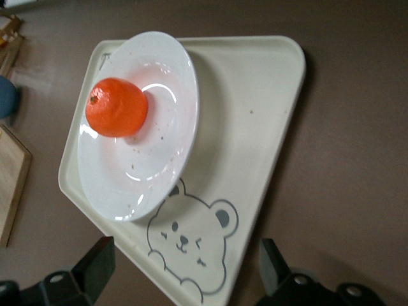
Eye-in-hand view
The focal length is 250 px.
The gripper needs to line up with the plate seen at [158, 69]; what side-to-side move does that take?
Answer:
0.045 m left
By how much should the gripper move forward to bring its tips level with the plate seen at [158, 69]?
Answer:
0.160 m
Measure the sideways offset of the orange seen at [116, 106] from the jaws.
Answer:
0.089 m left
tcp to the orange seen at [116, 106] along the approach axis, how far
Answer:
0.130 m
